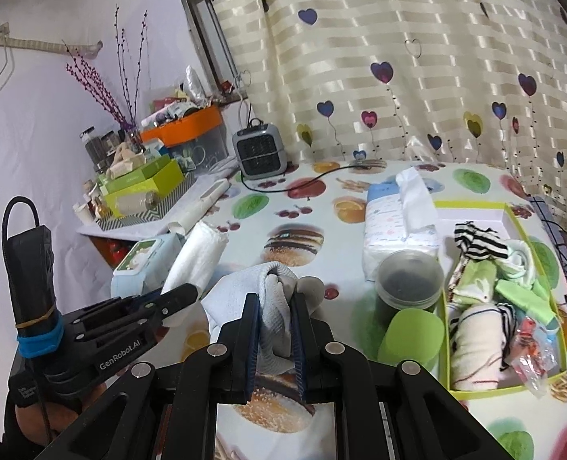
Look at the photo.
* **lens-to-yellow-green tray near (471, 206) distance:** 0.303 metres
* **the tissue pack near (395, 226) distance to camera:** 0.251 metres
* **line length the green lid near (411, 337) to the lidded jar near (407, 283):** 0.057 metres
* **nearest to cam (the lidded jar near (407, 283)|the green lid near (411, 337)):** the green lid
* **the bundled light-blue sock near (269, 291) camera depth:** 0.118 metres
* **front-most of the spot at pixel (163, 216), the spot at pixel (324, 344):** the spot at pixel (324, 344)
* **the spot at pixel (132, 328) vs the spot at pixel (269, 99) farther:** the spot at pixel (269, 99)
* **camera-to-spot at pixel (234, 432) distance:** 0.175 metres
